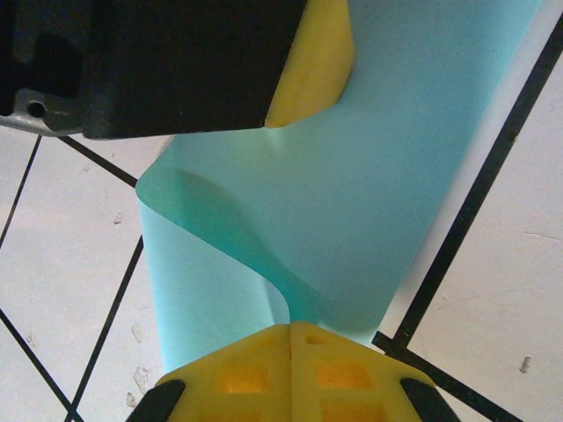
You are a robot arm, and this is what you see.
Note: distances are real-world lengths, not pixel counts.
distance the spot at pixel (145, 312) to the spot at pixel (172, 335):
1.8 centimetres.
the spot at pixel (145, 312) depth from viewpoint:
13.4 centimetres.
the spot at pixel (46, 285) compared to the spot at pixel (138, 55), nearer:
The spot at pixel (138, 55).
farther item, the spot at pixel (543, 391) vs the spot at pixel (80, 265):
The spot at pixel (80, 265).
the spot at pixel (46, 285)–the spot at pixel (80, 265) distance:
2.8 centimetres.
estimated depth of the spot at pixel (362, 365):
6.9 centimetres.
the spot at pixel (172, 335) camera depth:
12.3 centimetres.
